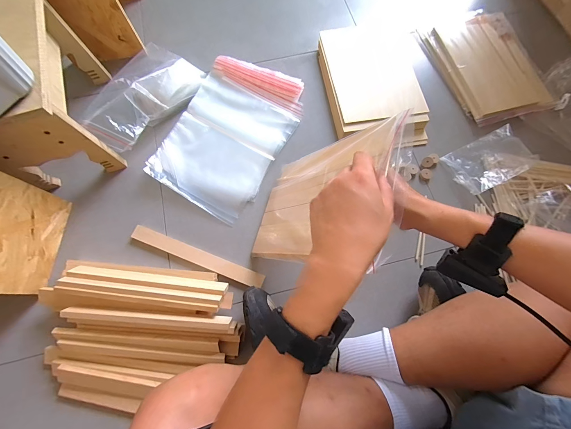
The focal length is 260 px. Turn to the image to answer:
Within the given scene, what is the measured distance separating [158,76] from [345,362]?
2.356 ft

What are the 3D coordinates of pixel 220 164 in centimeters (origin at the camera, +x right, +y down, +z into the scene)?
(-15.3, -11.9, 62.1)

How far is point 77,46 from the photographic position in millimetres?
604

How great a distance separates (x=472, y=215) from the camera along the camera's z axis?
0.949 feet

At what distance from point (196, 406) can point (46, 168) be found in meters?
0.617

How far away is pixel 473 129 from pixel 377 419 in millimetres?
664

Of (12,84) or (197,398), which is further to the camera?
(12,84)

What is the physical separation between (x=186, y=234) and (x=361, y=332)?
414 mm

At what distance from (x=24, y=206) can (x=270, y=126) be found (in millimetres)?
520

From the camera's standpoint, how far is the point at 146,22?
0.761 meters

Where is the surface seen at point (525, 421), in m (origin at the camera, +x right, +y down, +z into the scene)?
(0.288, 0.248, 0.314)

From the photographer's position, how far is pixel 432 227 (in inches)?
12.13

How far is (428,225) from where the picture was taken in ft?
1.020

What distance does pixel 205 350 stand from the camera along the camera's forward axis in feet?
1.563

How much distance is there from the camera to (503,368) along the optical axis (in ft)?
1.070

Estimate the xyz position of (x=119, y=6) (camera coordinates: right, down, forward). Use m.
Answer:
(-0.389, -0.487, 0.614)

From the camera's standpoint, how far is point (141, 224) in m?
0.576

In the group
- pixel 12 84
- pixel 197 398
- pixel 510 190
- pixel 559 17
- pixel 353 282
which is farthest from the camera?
pixel 559 17

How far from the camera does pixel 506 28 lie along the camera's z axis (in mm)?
714

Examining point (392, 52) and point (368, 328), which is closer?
point (368, 328)

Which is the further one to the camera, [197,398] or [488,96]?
[488,96]

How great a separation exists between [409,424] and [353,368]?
10.0cm

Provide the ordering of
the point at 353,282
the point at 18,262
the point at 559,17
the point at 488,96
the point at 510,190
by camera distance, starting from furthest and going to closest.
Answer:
the point at 559,17 > the point at 488,96 > the point at 510,190 > the point at 18,262 > the point at 353,282
